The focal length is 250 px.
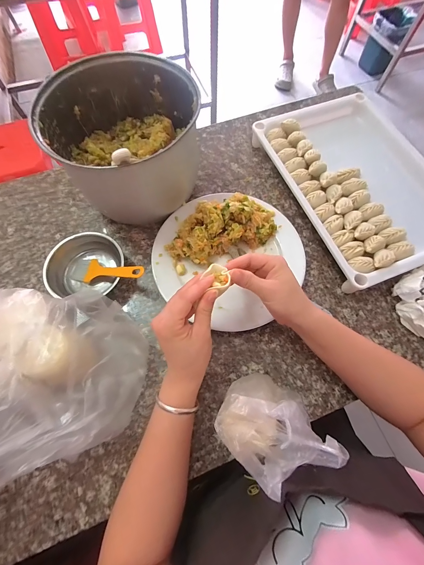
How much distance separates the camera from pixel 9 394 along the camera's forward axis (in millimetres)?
269

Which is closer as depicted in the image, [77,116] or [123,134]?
[77,116]

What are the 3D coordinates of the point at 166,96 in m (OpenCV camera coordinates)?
(-0.078, -0.318, 0.425)

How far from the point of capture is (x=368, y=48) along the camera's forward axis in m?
1.659

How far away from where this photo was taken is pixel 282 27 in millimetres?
1550

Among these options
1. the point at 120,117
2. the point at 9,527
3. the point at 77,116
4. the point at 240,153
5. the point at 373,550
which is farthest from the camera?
the point at 240,153

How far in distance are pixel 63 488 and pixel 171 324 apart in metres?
0.275

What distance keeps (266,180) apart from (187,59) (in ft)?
4.897

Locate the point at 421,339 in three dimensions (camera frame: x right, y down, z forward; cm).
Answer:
(32.4, 8.7, 38.4)

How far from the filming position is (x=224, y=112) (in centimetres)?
181.2

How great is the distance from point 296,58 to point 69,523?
8.005ft

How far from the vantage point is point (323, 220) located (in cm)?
42.6

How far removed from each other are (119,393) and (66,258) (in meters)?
0.232

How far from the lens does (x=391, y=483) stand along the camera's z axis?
23.2 centimetres

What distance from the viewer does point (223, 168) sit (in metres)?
0.508

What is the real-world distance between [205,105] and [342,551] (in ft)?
5.537

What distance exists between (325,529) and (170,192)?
0.434 metres

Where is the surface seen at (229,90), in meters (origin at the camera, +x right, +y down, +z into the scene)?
(0.124, -1.342, 1.733)

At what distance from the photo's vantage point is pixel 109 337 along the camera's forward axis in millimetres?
363

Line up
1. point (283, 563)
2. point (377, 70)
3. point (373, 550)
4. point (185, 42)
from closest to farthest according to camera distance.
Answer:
point (373, 550) → point (283, 563) → point (185, 42) → point (377, 70)

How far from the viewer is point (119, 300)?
1.342ft

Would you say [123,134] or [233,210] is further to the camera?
[123,134]
